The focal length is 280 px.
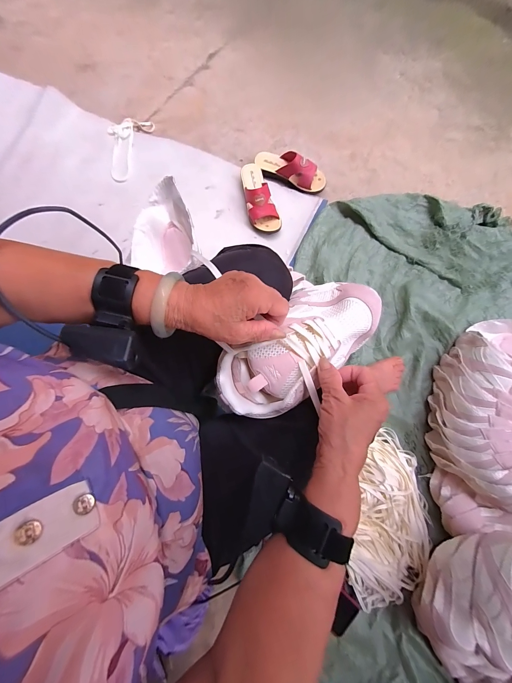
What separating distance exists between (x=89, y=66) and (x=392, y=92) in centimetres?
106.2

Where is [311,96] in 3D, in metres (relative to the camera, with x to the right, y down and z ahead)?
(0.185, -0.811, 0.914)

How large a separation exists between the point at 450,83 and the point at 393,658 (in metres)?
1.669

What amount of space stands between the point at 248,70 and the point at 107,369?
119.0cm

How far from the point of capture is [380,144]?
0.886 meters

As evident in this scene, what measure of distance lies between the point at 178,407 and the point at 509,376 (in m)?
0.669

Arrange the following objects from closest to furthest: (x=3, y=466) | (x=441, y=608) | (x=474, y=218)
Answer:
1. (x=3, y=466)
2. (x=441, y=608)
3. (x=474, y=218)

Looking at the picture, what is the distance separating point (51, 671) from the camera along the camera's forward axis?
14.1cm

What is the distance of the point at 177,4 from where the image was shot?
3.473 ft

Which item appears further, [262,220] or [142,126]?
[142,126]

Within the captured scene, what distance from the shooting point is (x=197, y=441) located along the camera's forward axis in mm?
347

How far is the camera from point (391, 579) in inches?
24.29

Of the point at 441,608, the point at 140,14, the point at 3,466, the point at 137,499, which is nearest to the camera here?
the point at 3,466

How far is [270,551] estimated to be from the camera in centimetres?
23.8

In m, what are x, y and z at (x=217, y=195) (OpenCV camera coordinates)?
(-0.121, -0.461, 0.870)

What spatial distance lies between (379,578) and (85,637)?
697mm

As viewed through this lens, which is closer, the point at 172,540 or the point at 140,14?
the point at 172,540

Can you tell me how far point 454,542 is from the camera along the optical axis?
21.95 inches

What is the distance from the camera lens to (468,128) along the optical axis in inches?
35.30

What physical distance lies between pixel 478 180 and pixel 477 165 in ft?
0.191

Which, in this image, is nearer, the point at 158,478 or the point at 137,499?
the point at 137,499

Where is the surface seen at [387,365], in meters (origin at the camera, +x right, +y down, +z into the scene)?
(0.349, 0.065, 0.732)

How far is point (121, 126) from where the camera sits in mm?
920
